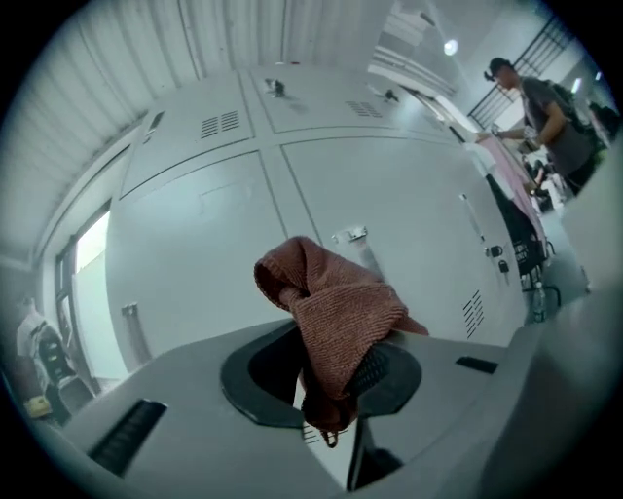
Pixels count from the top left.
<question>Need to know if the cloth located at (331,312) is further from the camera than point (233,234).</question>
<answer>no</answer>
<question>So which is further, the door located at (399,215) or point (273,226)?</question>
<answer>The more distant is the door located at (399,215).</answer>
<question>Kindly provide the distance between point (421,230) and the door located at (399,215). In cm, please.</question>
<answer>The distance is about 4.0 centimetres.</answer>
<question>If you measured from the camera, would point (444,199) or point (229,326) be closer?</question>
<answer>Point (229,326) is the nearer one.</answer>
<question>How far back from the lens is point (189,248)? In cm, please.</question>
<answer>Estimated at 12.6 centimetres.</answer>
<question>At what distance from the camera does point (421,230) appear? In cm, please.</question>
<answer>Approximately 17.2 centimetres.</answer>
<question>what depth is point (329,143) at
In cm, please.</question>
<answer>18.6 centimetres.</answer>
